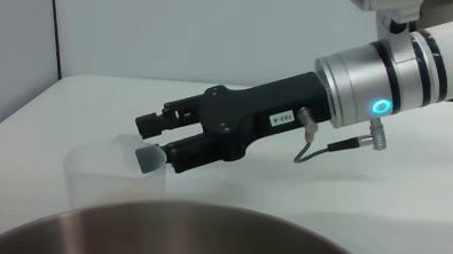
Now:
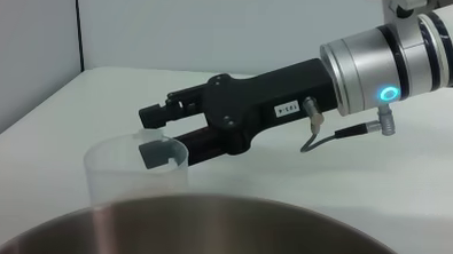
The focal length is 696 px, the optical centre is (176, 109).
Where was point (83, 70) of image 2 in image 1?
[60, 78]
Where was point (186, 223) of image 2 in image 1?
[154, 230]
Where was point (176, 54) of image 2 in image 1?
[153, 63]
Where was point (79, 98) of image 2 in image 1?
[56, 106]
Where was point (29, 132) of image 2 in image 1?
[4, 138]
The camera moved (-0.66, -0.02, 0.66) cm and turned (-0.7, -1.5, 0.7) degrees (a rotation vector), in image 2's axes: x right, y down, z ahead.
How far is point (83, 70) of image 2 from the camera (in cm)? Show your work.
Same point in image 1: (60, 78)
Lens distortion: small
With the camera's turn undone = (60, 78) rotated by (0.7, 1.5, -0.7) degrees = (78, 71)
Disparity in x = 78 − 83 = -5 px, too small to triangulate
Depth by eye ≈ 90.4 cm
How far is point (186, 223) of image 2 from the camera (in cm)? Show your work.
Same point in image 1: (154, 230)
Lens distortion: small
With the camera's turn undone = (154, 230) rotated by (0.7, 1.5, -0.7) degrees = (174, 221)
Disparity in x = 174 − 186 = -12 px
Pixels from centre = 174 − 176 = -2 px
Depth = (focal length × move right − pixels from centre × move ahead) / disparity = (696 × (-0.66) − (-2) × 0.66) / (-12) = (-459.36 − (-1.32)) / (-12) = -458.04 / (-12) = 38.2 cm
